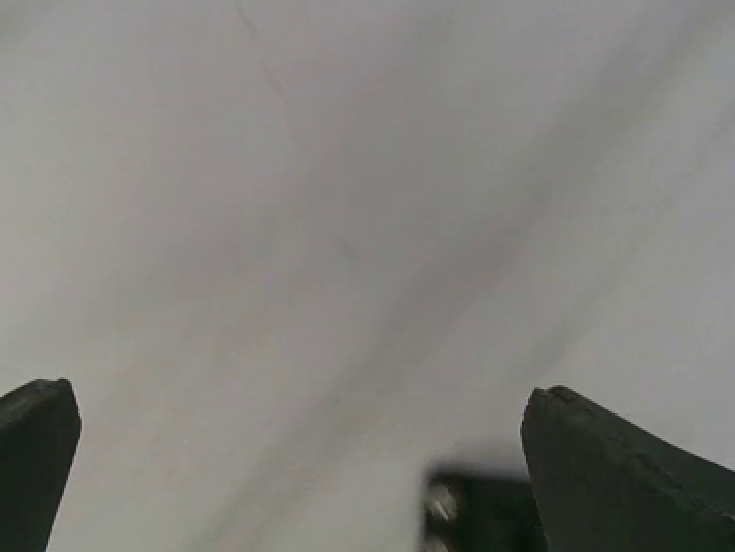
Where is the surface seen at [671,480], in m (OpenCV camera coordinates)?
(0.037, 0.025, 0.097)

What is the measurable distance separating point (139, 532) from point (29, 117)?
0.152 metres

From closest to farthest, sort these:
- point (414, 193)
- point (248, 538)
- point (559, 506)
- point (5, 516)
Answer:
point (5, 516), point (559, 506), point (248, 538), point (414, 193)

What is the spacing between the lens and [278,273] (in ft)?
0.849

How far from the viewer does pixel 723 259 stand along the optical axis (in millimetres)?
249

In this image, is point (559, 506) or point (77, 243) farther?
point (77, 243)

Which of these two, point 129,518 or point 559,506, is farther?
point 129,518

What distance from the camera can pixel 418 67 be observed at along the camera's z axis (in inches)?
10.71

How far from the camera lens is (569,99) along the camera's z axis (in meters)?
0.265

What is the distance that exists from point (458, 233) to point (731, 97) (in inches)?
3.84

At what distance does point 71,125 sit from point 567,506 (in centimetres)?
22.3

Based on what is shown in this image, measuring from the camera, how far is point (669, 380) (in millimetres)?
242

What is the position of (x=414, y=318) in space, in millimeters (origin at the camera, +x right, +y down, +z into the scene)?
(15, 14, 252)

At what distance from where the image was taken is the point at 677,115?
261 mm

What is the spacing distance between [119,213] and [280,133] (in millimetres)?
62

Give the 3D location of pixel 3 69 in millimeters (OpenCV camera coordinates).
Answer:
(-134, -76, 284)

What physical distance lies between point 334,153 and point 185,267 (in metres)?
0.063

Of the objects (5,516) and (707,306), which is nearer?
(5,516)

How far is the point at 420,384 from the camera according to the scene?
24.7 cm

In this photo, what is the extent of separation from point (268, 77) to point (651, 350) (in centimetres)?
15.5

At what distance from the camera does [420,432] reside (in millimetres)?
244

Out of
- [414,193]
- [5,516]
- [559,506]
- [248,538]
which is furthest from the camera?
[414,193]

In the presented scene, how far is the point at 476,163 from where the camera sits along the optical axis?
10.34 inches
